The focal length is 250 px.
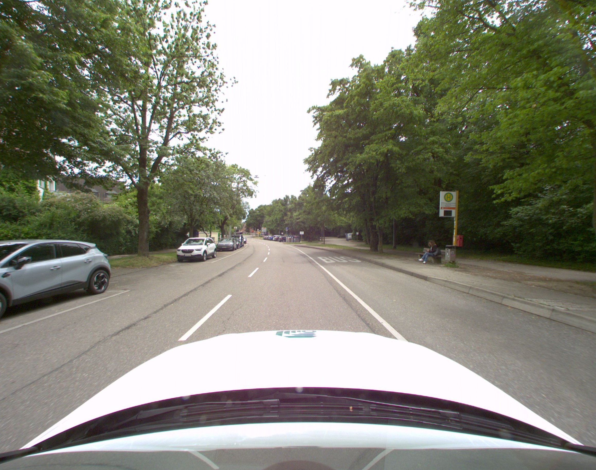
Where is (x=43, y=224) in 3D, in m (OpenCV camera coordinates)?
(-13.58, -0.57, 13.01)

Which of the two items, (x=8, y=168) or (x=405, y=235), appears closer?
(x=8, y=168)

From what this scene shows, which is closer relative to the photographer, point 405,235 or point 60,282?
point 60,282

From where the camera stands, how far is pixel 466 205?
19338 millimetres

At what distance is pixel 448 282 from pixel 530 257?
10.9 m

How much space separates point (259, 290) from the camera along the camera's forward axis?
23.4 feet

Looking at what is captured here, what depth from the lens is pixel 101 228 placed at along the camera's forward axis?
1690 cm

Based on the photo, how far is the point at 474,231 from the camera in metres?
18.1

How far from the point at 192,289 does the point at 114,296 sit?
1.96m

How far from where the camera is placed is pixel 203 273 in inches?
427

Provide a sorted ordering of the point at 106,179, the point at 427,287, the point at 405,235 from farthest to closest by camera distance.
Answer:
the point at 405,235
the point at 106,179
the point at 427,287

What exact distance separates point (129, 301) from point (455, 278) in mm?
9327

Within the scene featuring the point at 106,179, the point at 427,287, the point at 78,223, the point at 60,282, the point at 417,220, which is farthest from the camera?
the point at 417,220

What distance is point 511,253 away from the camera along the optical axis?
17.5 m

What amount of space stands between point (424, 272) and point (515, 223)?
920cm

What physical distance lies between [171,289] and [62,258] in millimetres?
2659

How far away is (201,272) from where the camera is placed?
1108 cm

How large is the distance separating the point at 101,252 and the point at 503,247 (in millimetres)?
25207

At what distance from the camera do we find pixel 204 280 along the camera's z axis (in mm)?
9088

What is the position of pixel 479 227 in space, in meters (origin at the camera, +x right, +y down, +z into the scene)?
(12.62, -0.50, 17.63)

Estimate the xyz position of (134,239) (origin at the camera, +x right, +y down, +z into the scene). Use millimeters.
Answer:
(-13097, 348, 19658)

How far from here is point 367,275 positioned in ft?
31.7

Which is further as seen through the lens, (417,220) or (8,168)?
(417,220)
